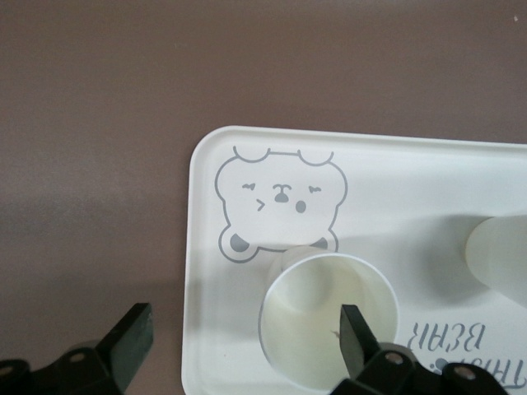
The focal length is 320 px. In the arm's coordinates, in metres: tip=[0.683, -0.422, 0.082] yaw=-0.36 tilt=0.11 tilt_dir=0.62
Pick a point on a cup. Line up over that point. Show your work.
Cup: pixel (496, 244)
Where the gripper would land: (246, 281)
Error right in the picture ~ 0.180 m
Error up in the picture ~ 0.028 m
Picture right, in the arm's axes = (cos(yaw), sin(yaw)) = (cos(-0.36), sin(-0.36)) = (0.936, -0.352)
Picture up, in the arm's axes = (-sin(yaw), cos(yaw)) = (0.352, 0.936)
Move = error right * picture right + error up * picture up = 0.180 * (0.936, -0.352) + 0.028 * (0.352, 0.936) = (0.178, -0.037) m
Goal = tip + move = (0.683, -0.422) + (0.178, -0.037) = (0.861, -0.459) m
Length of the move = sqrt(0.178**2 + (-0.037)**2) = 0.182 m
Lined up before moving (within 0.02 m)? 0.182 >= 0.02, so no
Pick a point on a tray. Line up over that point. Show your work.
Tray: pixel (396, 202)
Where the gripper would land: (246, 281)
Error right in the picture ~ 0.122 m
Error up in the picture ~ 0.060 m
Picture right, in the arm's axes = (cos(yaw), sin(yaw)) = (cos(-0.36), sin(-0.36)) = (0.936, -0.352)
Picture up, in the arm's axes = (-sin(yaw), cos(yaw)) = (0.352, 0.936)
Move = error right * picture right + error up * picture up = 0.122 * (0.936, -0.352) + 0.060 * (0.352, 0.936) = (0.135, 0.013) m
Goal = tip + move = (0.683, -0.422) + (0.135, 0.013) = (0.818, -0.409) m
Length of the move = sqrt(0.135**2 + 0.013**2) = 0.136 m
Lined up before moving (within 0.02 m)? 0.136 >= 0.02, so no
